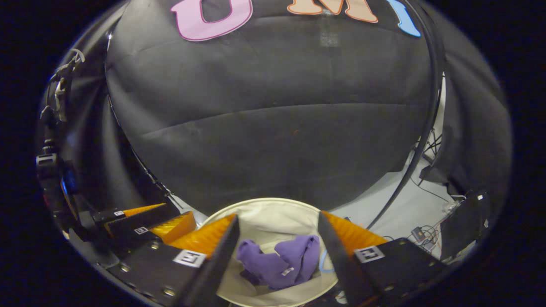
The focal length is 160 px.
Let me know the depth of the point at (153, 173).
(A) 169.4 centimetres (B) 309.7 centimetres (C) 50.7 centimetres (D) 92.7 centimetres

C

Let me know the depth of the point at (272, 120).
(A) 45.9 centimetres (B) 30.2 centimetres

A

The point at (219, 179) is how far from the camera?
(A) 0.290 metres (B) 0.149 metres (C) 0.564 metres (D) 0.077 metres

C

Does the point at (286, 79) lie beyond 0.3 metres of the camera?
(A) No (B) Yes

B

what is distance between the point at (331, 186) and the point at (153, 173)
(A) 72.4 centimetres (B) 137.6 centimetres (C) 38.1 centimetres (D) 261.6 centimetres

A

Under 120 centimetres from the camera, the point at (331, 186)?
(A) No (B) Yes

B

